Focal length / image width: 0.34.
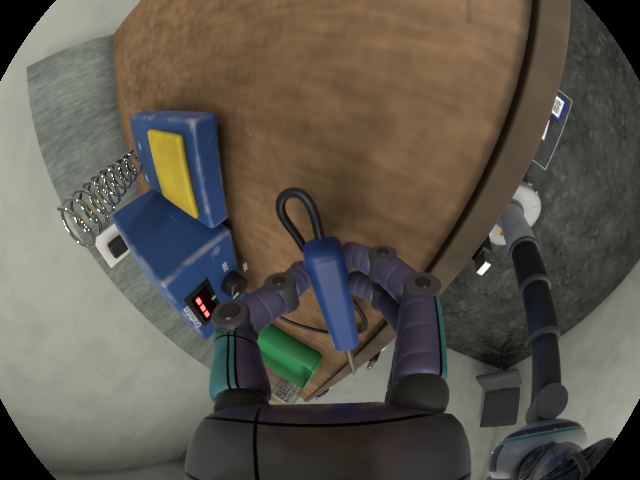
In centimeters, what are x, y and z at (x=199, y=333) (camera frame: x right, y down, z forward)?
(-12.4, 9.6, 18.3)

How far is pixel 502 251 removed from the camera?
1179 mm

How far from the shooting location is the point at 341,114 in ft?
0.282

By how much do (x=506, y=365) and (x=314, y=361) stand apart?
10.404 ft

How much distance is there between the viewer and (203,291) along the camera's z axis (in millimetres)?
165

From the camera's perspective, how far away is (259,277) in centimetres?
22.1

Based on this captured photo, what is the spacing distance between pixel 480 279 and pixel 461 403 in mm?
1522

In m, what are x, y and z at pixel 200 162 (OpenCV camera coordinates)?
(-0.074, -0.048, 0.114)

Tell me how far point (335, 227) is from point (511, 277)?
189.8 centimetres

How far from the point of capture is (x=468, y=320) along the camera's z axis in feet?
5.507

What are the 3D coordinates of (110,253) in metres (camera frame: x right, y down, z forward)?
(-0.435, 0.028, 0.295)

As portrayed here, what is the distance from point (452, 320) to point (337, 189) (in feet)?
7.548

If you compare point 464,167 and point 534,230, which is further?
point 534,230

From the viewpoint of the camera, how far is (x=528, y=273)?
0.484 meters

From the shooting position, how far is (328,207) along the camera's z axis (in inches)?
4.79

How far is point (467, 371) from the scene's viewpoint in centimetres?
181.0

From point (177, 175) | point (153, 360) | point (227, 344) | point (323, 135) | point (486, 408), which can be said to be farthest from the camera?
point (486, 408)

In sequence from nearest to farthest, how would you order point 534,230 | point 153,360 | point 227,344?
point 227,344 < point 153,360 < point 534,230

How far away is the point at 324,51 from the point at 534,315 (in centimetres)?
76.9

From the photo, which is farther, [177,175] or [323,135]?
[177,175]

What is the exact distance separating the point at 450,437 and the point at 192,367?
1215mm

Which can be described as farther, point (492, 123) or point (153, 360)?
point (153, 360)

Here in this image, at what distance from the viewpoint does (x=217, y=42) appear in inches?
3.28
